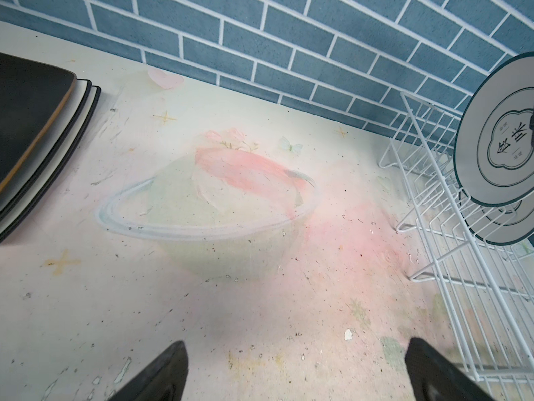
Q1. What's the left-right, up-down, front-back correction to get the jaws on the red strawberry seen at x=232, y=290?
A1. Not found

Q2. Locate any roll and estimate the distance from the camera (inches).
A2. Not found

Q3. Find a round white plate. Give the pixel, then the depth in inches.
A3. x=501, y=139, 11.6 inches

